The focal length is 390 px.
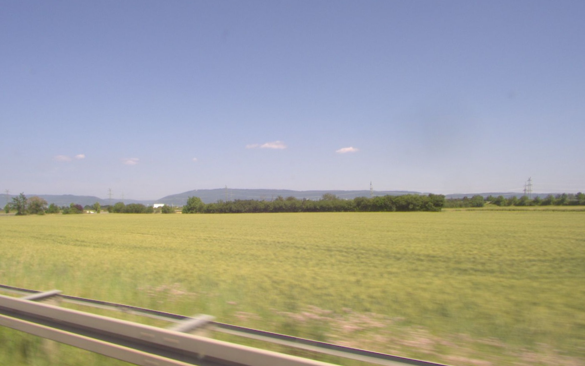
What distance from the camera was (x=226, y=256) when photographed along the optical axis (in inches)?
713

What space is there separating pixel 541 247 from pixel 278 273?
19039 millimetres

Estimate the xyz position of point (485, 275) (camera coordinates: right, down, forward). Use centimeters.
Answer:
(677, 315, 1436)

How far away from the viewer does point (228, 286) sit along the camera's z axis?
31.1 ft

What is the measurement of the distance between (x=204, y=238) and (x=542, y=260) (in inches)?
856

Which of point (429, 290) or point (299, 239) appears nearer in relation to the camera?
point (429, 290)

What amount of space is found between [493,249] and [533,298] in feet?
51.0

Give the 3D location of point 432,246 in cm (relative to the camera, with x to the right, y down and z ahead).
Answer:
(846, 375, 2449)

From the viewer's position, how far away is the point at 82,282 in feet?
21.5

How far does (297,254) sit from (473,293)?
11548 millimetres

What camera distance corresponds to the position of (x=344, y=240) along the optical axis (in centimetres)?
2718

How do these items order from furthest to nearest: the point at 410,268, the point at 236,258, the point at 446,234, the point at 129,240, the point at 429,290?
the point at 446,234 > the point at 129,240 > the point at 236,258 > the point at 410,268 > the point at 429,290

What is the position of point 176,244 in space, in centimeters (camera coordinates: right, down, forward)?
(-756, 386, 2505)

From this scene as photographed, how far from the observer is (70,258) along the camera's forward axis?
49.2ft

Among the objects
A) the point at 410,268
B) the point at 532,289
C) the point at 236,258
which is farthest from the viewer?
the point at 236,258

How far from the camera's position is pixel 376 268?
14443mm

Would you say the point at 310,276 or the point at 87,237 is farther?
the point at 87,237

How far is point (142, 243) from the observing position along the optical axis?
25.0 m

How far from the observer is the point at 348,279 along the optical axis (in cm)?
1107

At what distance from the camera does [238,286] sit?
979cm

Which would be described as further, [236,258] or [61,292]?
[236,258]

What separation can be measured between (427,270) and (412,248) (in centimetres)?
842

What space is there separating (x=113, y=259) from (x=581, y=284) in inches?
625
